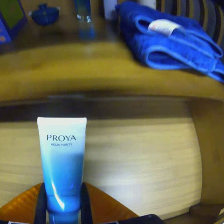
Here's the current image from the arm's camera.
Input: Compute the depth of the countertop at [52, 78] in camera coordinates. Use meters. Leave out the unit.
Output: 0.182
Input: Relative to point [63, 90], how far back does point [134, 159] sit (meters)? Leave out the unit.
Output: 0.084
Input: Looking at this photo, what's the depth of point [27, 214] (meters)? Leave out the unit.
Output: 0.065
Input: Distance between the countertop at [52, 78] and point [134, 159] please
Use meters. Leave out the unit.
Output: 0.203
